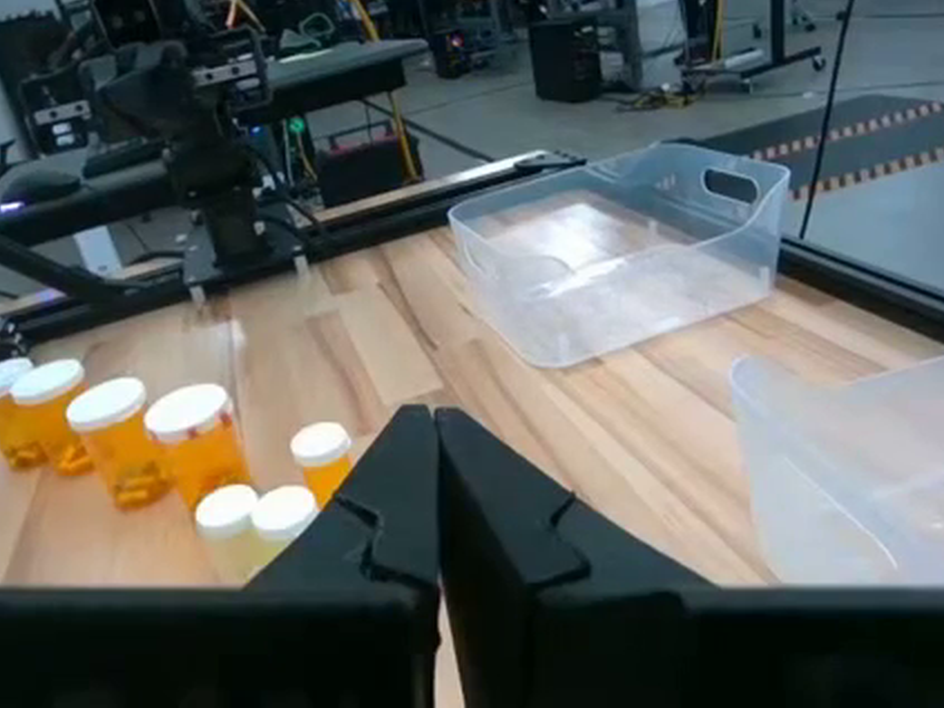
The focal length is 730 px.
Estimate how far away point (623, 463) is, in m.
0.365
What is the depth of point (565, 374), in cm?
45.3
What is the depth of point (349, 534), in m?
0.066
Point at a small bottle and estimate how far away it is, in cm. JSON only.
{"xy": [45, 391], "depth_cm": 44.8}
